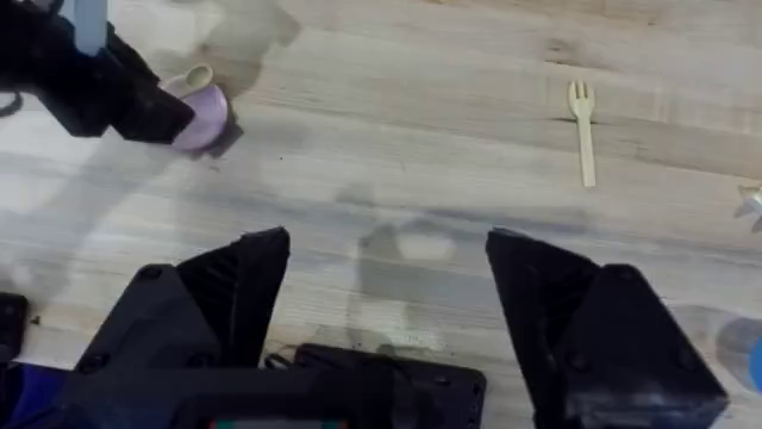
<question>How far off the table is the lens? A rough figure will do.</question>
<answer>47 centimetres</answer>
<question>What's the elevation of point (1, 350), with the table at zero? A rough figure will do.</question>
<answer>2 centimetres</answer>
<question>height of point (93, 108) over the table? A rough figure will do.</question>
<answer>16 centimetres</answer>
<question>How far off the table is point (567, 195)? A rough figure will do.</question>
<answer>0 centimetres</answer>
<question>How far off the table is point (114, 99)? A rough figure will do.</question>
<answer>15 centimetres</answer>
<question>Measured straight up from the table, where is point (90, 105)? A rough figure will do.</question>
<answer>16 centimetres</answer>
